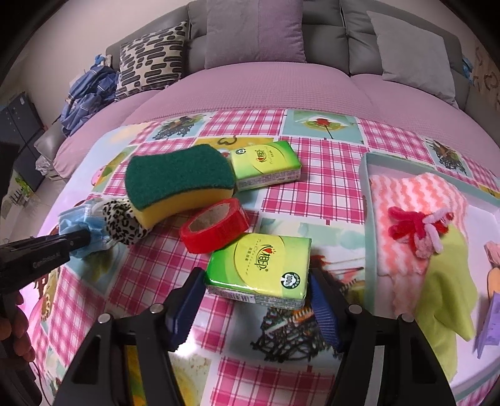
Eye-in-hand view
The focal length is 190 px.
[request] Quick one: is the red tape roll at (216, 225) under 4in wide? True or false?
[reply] true
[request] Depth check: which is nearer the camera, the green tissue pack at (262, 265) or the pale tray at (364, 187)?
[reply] Pretty sure it's the green tissue pack.
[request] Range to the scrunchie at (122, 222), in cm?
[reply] Its depth is about 15cm.
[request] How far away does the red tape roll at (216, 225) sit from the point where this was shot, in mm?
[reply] Estimated at 121mm.
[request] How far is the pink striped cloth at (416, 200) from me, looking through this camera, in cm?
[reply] 14cm from the camera.
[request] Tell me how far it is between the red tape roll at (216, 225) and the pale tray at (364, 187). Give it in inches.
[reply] Estimated: 5in.
